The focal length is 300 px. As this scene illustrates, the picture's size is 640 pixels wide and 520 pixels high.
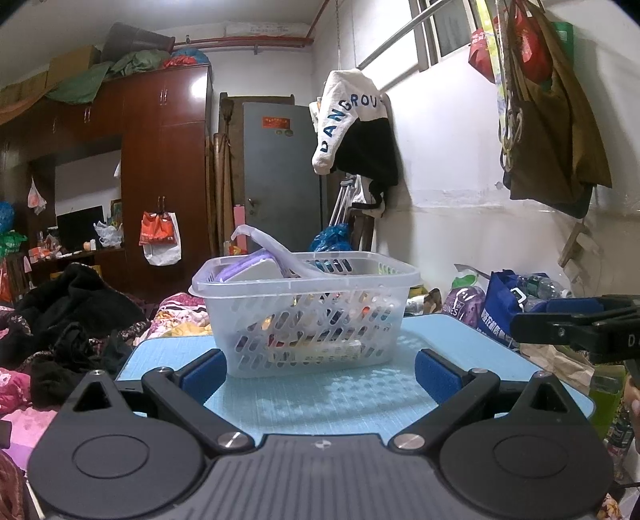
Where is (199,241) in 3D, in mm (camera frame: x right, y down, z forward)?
(-1013, -354, 2327)

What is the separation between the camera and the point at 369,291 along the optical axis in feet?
1.140

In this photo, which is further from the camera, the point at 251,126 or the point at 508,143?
the point at 251,126

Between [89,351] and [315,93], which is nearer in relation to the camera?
[89,351]

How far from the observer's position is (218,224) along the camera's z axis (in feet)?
8.459

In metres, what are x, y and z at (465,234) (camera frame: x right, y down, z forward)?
(0.566, -0.195, 1.064)

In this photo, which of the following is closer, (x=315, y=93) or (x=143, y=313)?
(x=143, y=313)

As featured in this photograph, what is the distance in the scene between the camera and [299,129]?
259.8 centimetres

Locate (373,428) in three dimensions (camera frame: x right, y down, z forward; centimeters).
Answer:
(5.1, 14.2, 26.6)

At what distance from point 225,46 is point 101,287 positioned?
9.069 ft

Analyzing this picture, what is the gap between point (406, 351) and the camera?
430 mm

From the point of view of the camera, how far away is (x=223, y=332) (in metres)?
0.331

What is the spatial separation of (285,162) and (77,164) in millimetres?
2249

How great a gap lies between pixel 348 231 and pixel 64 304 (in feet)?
5.602

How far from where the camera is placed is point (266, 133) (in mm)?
2511

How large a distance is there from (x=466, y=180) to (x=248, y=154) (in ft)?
6.867

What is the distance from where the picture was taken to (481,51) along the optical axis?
0.561 meters

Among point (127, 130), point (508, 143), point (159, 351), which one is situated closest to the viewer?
point (159, 351)

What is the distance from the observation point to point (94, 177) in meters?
2.237

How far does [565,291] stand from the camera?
0.595 metres

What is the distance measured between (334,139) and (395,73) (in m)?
0.584

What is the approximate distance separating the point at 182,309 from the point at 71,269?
24.23 inches

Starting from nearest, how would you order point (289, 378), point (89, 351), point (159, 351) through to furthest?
point (289, 378), point (159, 351), point (89, 351)
